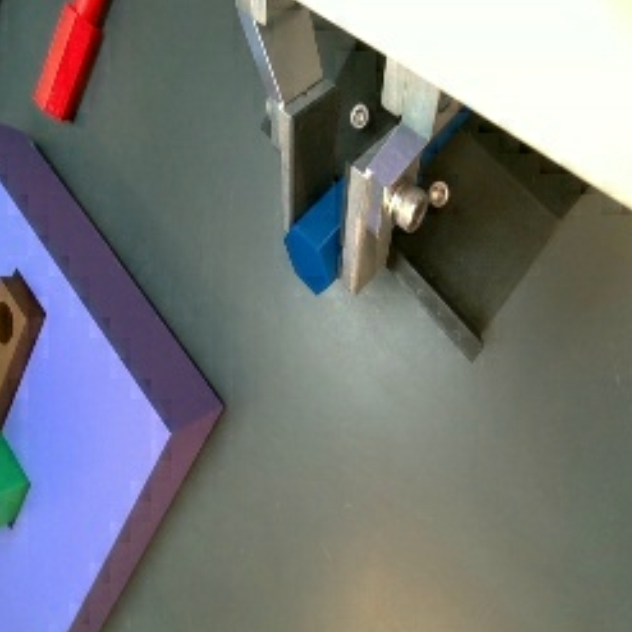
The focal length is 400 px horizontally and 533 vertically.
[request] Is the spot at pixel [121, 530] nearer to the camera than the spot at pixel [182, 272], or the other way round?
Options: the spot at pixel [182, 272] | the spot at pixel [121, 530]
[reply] the spot at pixel [121, 530]
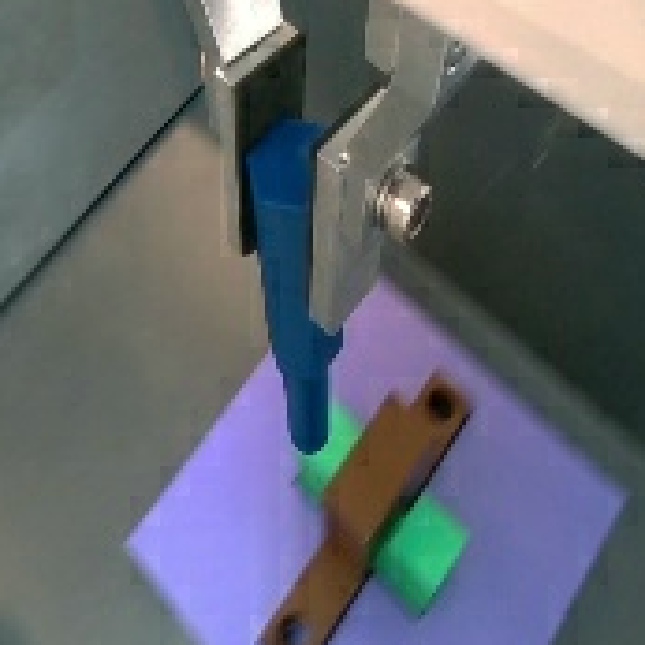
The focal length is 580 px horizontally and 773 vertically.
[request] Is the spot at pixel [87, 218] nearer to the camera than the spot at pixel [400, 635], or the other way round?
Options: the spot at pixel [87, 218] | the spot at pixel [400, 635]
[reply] the spot at pixel [400, 635]
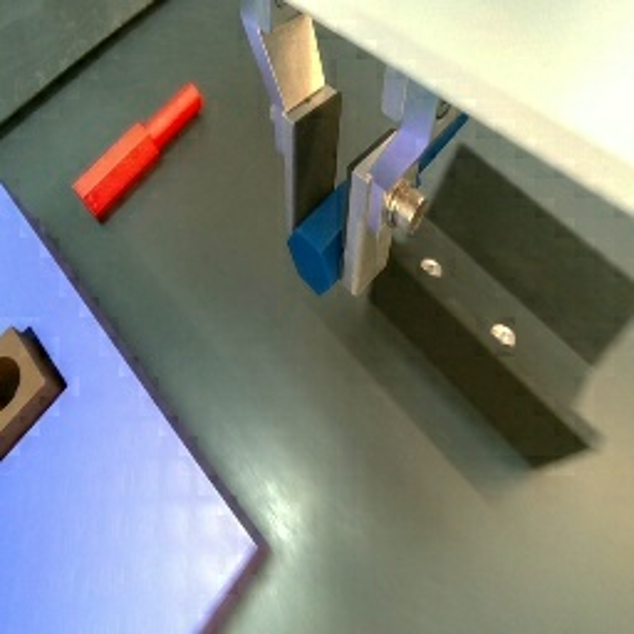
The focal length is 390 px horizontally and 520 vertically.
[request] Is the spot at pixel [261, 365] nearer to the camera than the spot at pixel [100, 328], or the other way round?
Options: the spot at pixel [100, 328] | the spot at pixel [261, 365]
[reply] the spot at pixel [100, 328]
